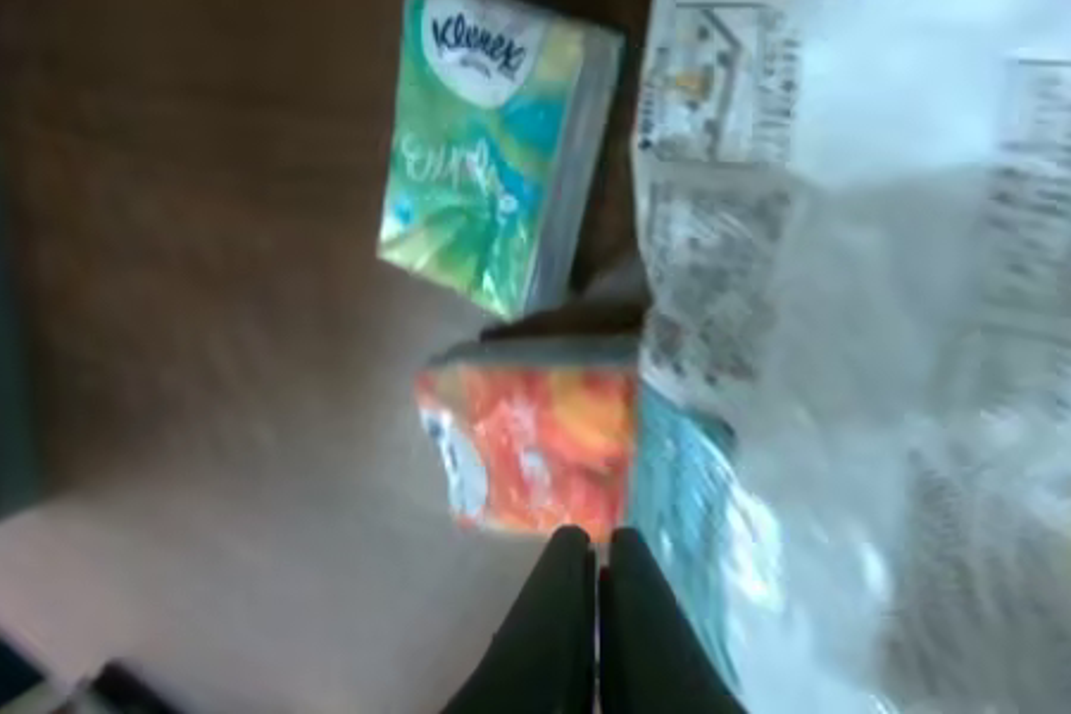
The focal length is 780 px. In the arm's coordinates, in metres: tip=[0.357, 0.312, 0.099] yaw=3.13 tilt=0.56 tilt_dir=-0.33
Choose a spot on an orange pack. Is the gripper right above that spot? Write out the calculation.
Orange pack: pixel (541, 441)
Going straight down, the gripper lands at: (767, 388)
Gap right in the image: about -0.063 m
Gap up in the image: about -0.034 m
Image right, in the arm's axes = (cos(yaw), sin(yaw)) = (cos(3.13), sin(3.13)) = (-1.000, 0.012)
Image up, in the arm's axes = (-sin(yaw), cos(yaw)) = (-0.012, -1.000)
Move = gap right * image right + gap up * image up = -0.063 * (-1.000, 0.012) + (-0.034) * (-0.012, -1.000) = (0.063, 0.033) m
Target = tip + move = (0.357, 0.312) + (0.063, 0.033) = (0.420, 0.345) m
Distance to move = sqrt(0.063^2 + 0.033^2) = 0.071 m
Lined up (within 0.02 m)? 0.071 >= 0.02, so no
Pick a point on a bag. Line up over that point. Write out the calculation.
Bag: pixel (981, 215)
Going straight down, the gripper lands at: (767, 388)
Gap right in the image: about 0.033 m
Gap up in the image: about 0.035 m
Image right, in the arm's axes = (cos(yaw), sin(yaw)) = (cos(3.13), sin(3.13)) = (-1.000, 0.012)
Image up, in the arm's axes = (-sin(yaw), cos(yaw)) = (-0.012, -1.000)
Move = gap right * image right + gap up * image up = 0.033 * (-1.000, 0.012) + 0.035 * (-0.012, -1.000) = (-0.033, -0.035) m
Target = tip + move = (0.357, 0.312) + (-0.033, -0.035) = (0.324, 0.277) m
Distance to move = sqrt((-0.033)^2 + (-0.035)^2) = 0.048 m
Lined up to begin with (within 0.02 m)? 0.048 >= 0.02, so no
